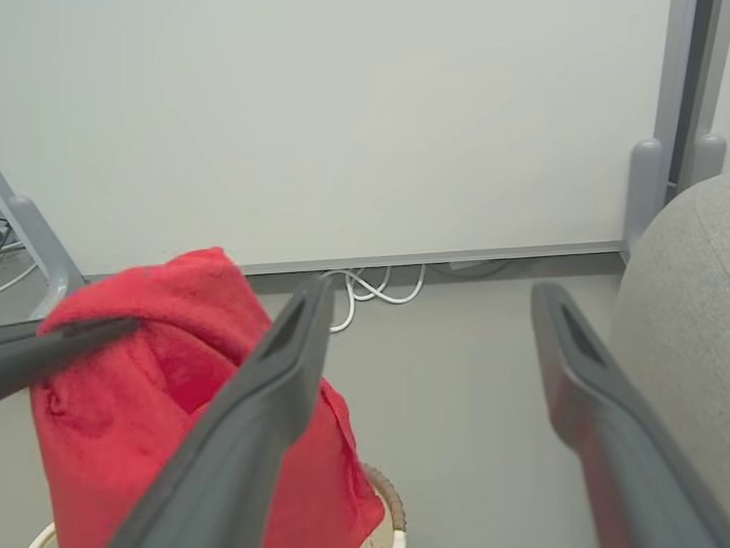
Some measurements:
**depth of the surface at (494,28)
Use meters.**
The camera is separated from the surface at (494,28) by 0.57 meters.

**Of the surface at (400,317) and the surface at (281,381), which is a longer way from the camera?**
Comparing the surface at (400,317) with the surface at (281,381), the object at greater depth is the surface at (400,317).

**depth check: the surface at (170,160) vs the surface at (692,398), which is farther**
Given the surface at (170,160) and the surface at (692,398), the farther one from the lens is the surface at (170,160).

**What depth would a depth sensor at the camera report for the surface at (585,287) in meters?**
The distance from the camera to the surface at (585,287) is 0.77 meters.

